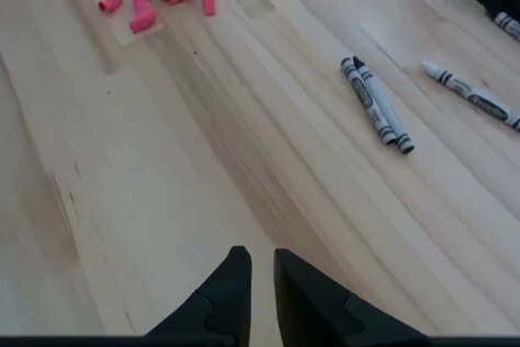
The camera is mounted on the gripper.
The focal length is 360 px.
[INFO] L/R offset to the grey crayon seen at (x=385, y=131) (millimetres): right: 95
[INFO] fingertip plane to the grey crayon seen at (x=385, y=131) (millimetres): 153
